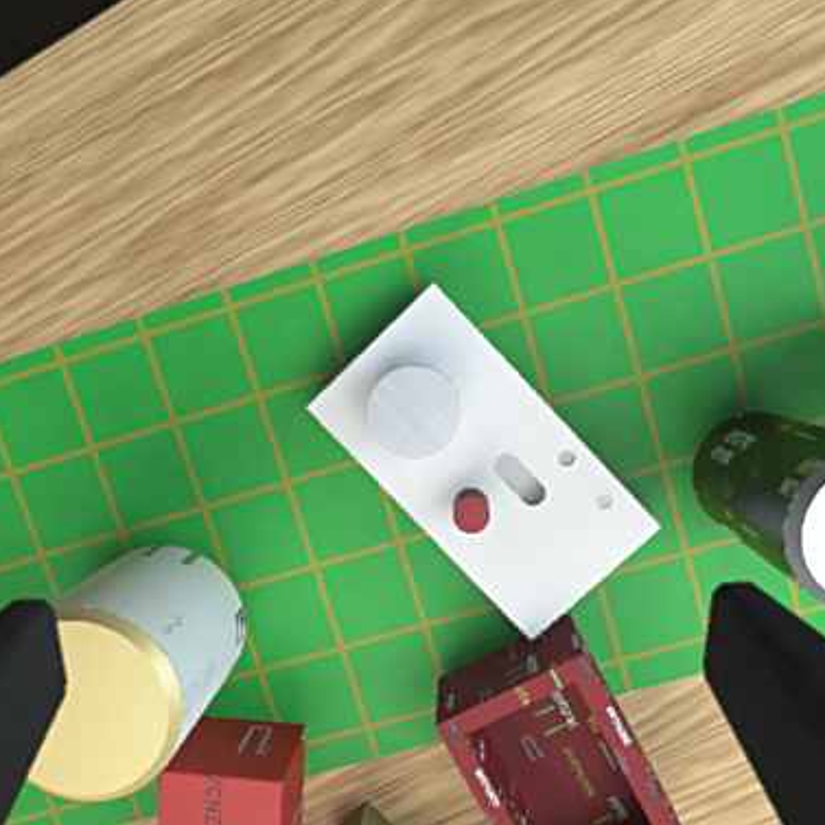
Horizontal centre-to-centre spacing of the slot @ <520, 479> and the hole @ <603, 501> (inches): 1.4 inches
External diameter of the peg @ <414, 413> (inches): 1.4 inches
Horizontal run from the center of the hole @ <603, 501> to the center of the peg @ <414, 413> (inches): 3.4 inches
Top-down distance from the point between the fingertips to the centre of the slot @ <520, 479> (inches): 1.5 inches
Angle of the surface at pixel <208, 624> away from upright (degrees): 0 degrees
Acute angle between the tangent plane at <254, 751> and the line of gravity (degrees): 0 degrees
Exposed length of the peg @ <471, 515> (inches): 0.9 inches
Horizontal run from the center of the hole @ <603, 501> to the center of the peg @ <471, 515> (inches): 2.2 inches
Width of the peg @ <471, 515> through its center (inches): 0.6 inches
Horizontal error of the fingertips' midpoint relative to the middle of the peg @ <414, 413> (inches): 0.6 inches
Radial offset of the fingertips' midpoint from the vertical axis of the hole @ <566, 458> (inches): 2.1 inches
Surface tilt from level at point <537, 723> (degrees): 0 degrees
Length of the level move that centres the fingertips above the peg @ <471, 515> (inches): 1.2 inches
